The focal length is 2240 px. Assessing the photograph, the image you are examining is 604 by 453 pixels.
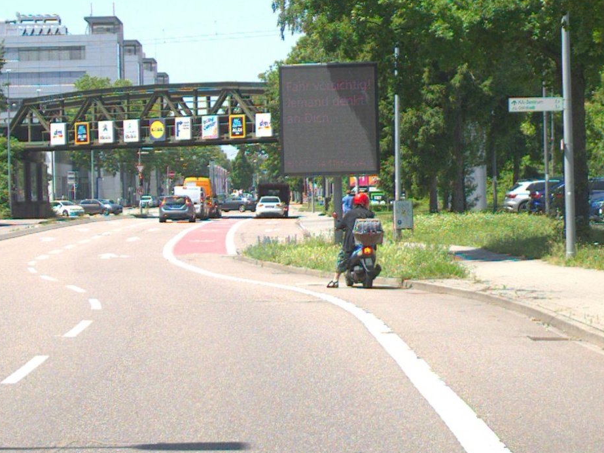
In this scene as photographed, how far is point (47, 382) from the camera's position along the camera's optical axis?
59.0 ft

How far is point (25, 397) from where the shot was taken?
16625mm

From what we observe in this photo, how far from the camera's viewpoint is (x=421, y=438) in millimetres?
13854

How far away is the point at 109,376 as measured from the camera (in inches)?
735

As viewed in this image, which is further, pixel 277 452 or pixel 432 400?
pixel 432 400

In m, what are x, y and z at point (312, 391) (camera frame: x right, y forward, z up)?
(0.08, 17.17, -1.26)

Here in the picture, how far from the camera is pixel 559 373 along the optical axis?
18808 millimetres

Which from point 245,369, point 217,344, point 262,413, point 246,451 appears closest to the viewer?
point 246,451

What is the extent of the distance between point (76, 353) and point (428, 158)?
194 ft

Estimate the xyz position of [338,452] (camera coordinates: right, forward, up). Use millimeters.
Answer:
(216, 13158, -1317)

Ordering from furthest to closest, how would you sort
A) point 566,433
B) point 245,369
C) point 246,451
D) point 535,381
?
point 245,369 → point 535,381 → point 566,433 → point 246,451

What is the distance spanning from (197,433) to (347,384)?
3694 mm

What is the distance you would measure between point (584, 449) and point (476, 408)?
8.06ft

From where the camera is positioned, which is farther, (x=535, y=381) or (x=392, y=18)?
(x=392, y=18)

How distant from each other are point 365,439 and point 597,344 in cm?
931

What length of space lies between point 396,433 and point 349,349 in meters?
7.42

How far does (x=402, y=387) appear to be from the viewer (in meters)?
17.5

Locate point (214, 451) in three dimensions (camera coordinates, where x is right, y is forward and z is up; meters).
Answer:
(-0.51, 13.17, -1.31)

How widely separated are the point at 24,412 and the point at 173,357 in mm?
5018

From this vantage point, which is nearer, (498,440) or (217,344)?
(498,440)

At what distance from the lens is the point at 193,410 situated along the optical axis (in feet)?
51.5

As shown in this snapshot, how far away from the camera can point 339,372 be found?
18967mm

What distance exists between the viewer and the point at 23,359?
66.7ft
